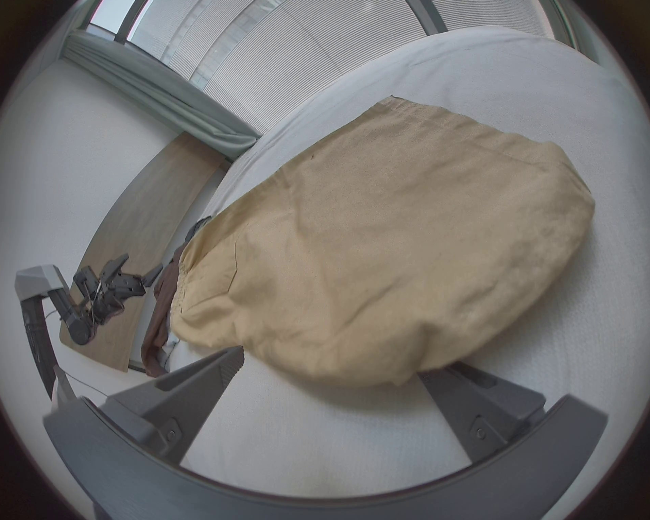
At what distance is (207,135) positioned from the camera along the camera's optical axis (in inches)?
34.75

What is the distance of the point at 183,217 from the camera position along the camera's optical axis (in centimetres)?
84.1

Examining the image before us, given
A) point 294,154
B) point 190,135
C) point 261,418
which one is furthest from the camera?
point 190,135

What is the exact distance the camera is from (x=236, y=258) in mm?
193

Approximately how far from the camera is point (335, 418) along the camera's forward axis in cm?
7.4

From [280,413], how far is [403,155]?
21.5 centimetres

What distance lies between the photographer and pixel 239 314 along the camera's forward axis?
16.4cm

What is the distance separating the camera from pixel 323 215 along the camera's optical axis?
15.4 cm

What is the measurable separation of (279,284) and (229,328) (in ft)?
0.296

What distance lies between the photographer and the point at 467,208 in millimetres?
79

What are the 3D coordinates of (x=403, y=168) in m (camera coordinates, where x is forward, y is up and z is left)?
(0.121, 0.071, -0.061)

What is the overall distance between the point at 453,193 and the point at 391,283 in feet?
0.220

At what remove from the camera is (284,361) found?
0.306ft

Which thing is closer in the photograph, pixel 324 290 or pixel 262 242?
pixel 324 290

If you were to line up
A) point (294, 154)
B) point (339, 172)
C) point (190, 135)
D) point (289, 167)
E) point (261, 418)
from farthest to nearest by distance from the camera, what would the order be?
point (190, 135)
point (294, 154)
point (289, 167)
point (339, 172)
point (261, 418)

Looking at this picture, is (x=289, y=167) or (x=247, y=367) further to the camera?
(x=289, y=167)

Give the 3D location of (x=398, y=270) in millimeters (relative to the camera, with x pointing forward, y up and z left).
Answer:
(91, -6, -40)

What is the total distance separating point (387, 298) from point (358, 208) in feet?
0.247

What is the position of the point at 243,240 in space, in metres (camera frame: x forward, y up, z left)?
(0.199, 0.023, 0.097)

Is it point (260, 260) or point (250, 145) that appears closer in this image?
point (260, 260)

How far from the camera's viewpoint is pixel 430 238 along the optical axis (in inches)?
3.44

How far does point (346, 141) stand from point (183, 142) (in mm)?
1389

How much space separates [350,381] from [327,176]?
0.579 feet
